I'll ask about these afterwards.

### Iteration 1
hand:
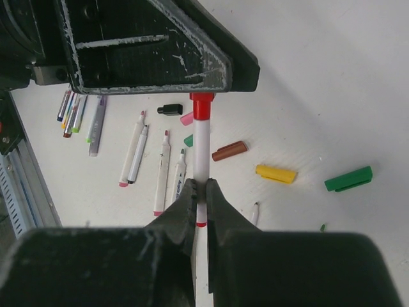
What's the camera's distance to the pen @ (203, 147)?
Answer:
around 134 mm
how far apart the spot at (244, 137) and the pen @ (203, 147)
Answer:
around 163 mm
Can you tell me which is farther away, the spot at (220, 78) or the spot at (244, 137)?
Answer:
the spot at (244, 137)
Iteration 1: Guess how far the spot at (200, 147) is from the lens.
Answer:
around 134 mm

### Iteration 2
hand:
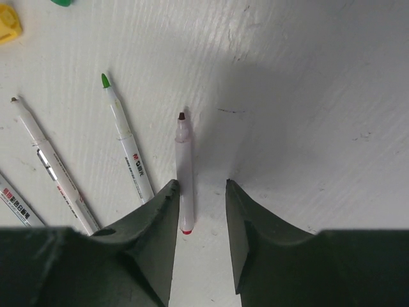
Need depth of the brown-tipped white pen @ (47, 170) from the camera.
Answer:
around 170 mm
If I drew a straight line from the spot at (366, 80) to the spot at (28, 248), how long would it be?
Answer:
around 127 mm
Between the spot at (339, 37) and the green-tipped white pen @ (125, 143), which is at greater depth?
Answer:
the green-tipped white pen @ (125, 143)
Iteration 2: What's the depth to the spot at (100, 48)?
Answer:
around 127 mm
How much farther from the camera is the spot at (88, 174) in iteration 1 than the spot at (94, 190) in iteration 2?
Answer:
211 mm
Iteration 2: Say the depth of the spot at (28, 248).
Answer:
around 33 mm
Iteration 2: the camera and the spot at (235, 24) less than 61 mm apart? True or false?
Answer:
false
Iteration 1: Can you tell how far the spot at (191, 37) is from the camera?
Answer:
around 102 mm
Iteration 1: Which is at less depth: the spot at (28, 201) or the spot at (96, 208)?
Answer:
the spot at (96, 208)
